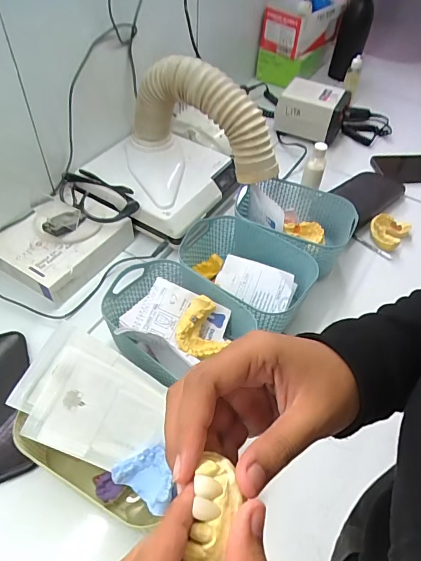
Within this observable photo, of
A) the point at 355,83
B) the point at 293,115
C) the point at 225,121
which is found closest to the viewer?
the point at 225,121

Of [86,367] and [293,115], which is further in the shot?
[293,115]

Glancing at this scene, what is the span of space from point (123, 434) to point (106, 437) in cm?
1.7

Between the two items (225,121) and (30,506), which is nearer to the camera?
(30,506)

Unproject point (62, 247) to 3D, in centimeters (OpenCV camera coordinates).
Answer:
(-20.3, -4.6, 54.5)

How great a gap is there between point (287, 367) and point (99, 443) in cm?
25.7

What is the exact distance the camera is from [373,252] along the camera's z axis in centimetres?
63.4

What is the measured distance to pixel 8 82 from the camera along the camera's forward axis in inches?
19.50

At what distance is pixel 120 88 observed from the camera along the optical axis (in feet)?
2.186

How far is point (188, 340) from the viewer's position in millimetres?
446

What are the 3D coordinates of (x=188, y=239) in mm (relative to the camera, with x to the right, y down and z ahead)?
(-30, -55, 532)

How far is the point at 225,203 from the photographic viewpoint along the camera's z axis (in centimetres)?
65.8

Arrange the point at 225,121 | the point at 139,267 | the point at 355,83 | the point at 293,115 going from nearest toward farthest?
the point at 139,267 < the point at 225,121 < the point at 293,115 < the point at 355,83

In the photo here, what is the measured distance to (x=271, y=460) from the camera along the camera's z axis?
0.177 meters

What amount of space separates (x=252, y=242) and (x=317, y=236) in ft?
0.333

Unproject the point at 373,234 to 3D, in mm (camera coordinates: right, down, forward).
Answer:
(266, -76, 648)

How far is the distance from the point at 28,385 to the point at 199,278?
217mm

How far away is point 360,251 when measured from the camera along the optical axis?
0.637m

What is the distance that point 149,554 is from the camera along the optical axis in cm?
14.1

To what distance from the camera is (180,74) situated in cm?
54.1

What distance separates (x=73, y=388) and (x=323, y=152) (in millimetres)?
526

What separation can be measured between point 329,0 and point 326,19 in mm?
47
